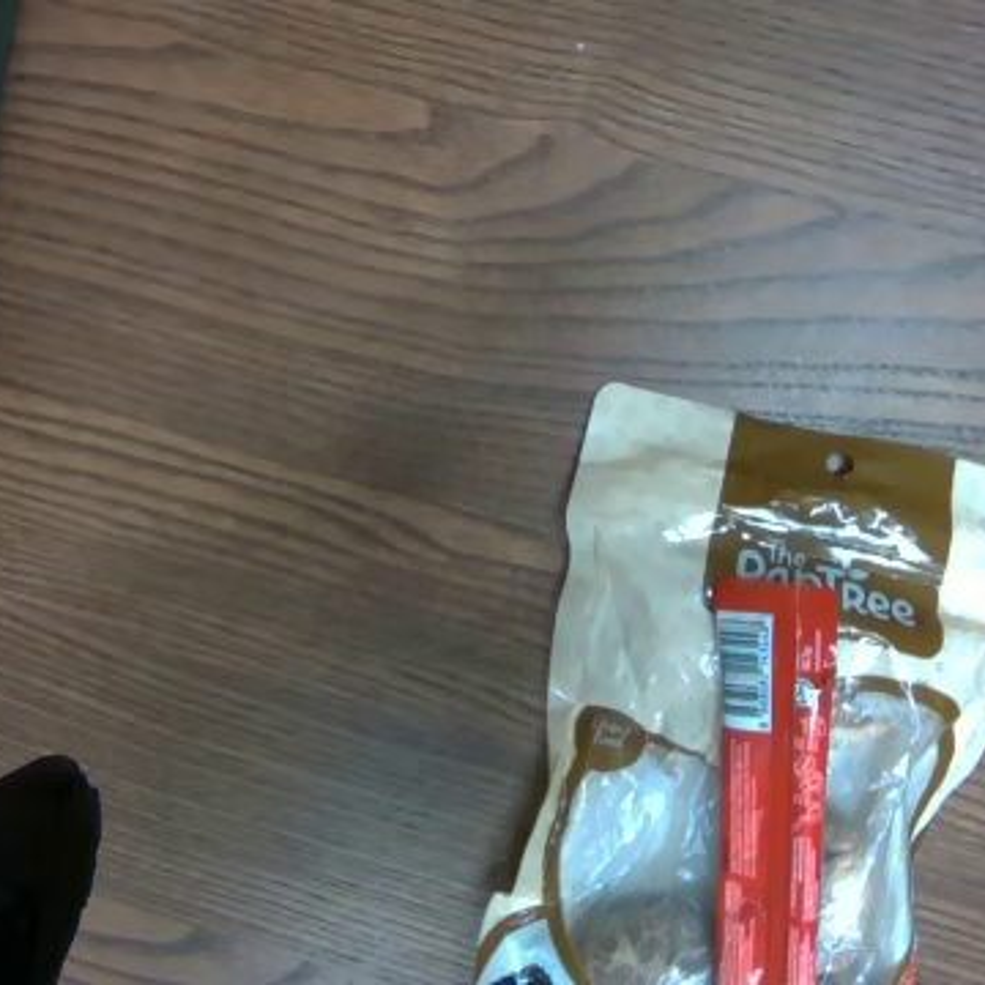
With the camera turning rightward, would whatever is at the centre of the current view leave the shot earlier or later than the snack bag at (723, 496)? earlier
If this photo were rotated 90 degrees clockwise, would the small barcode at (742, 627) end up nearer the top or bottom? bottom
If you swept your gaze across the photo from one side edge to the other, which edge, left or right, should you start from to reach the snack bag at (723, 496) as early as possible? right
